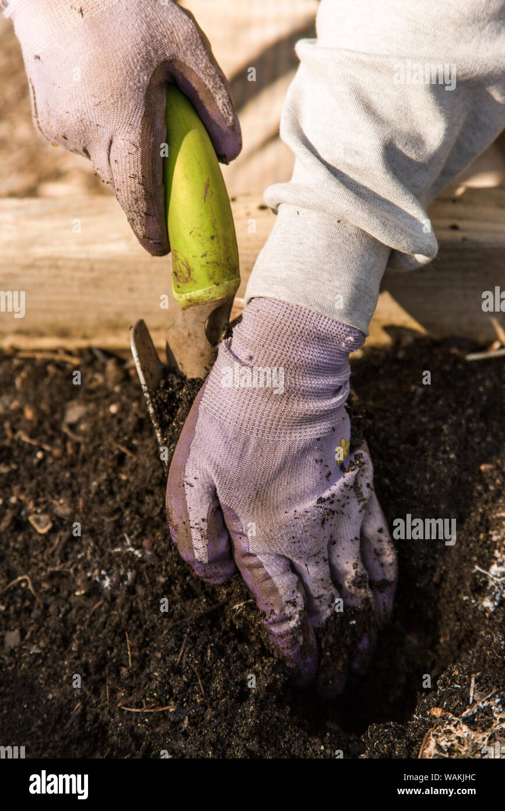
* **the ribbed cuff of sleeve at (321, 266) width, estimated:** 0.07m
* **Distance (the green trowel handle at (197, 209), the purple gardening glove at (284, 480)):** 0.16m
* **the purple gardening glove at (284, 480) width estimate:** 0.12m
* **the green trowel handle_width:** 0.03m
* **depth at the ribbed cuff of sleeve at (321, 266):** 0.38m
